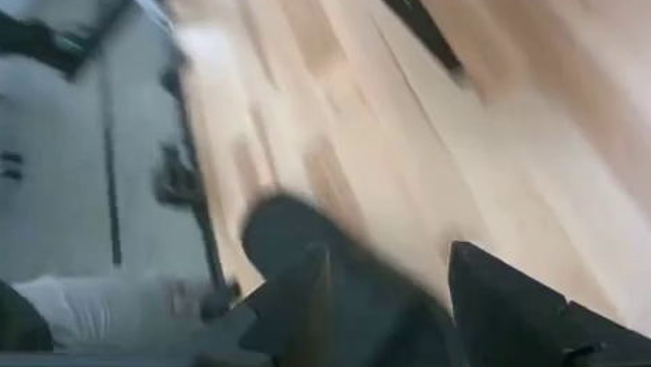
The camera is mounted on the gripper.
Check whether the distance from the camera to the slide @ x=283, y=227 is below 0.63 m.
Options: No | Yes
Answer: Yes
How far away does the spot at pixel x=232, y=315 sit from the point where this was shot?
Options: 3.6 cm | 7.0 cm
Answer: 7.0 cm
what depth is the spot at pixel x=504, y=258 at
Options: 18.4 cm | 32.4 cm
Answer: 32.4 cm
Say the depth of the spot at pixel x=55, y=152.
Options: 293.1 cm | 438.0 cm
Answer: 293.1 cm
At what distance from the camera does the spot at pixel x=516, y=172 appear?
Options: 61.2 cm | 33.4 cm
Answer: 33.4 cm
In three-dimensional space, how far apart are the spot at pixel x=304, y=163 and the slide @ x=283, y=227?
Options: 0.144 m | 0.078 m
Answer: 0.078 m
